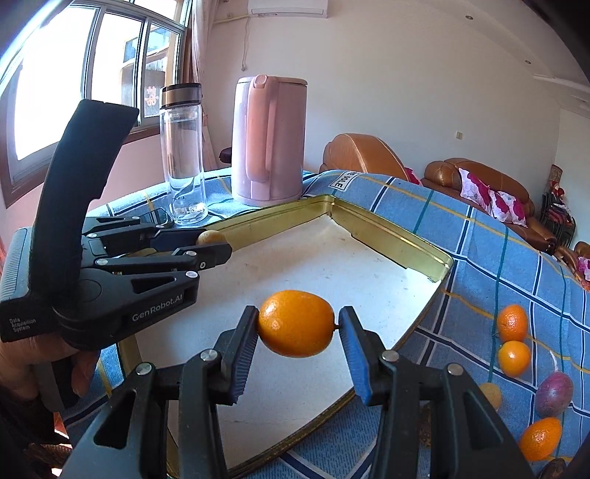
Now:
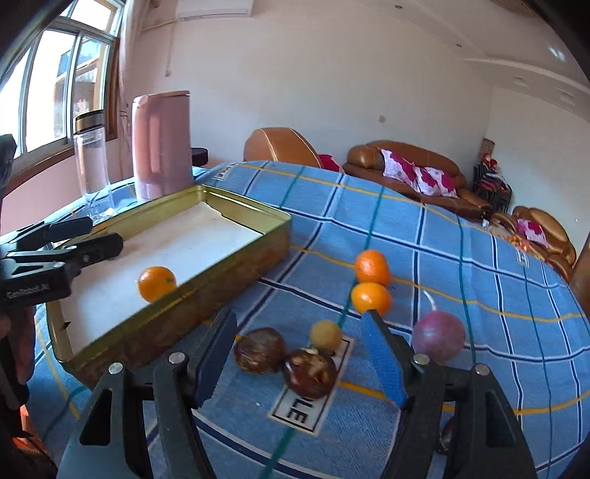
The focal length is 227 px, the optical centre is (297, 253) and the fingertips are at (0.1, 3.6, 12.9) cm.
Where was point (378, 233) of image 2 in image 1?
[504, 278]
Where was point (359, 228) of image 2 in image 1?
[489, 271]
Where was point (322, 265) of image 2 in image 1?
[466, 313]
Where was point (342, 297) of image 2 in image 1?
[487, 353]
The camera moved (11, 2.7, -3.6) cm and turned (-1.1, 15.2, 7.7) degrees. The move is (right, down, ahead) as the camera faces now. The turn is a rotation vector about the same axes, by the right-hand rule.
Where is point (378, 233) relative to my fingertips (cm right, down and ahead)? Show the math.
Same point in image 1: (504, 278)
Lens distortion: too large to triangulate
Depth by eye ≈ 33.1 cm
Right of the camera ≈ 12.3 cm
Down from the camera ≈ -3.2 cm
Offset = (right, down, depth) − fingertips = (12.3, -3.2, 33.1) − (0.1, 3.6, 12.9) = (12.2, -6.8, 20.2) cm
Between the fingers? no
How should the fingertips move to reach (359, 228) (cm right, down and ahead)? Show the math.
Same point in image 1: (489, 271)
Lens distortion: too large to triangulate
Depth by eye ≈ 33.9 cm
Right of the camera ≈ 9.5 cm
Down from the camera ≈ -3.9 cm
Offset = (right, down, depth) − fingertips = (9.5, -3.9, 33.9) − (0.1, 3.6, 12.9) = (9.4, -7.5, 21.0) cm
Between the fingers? no
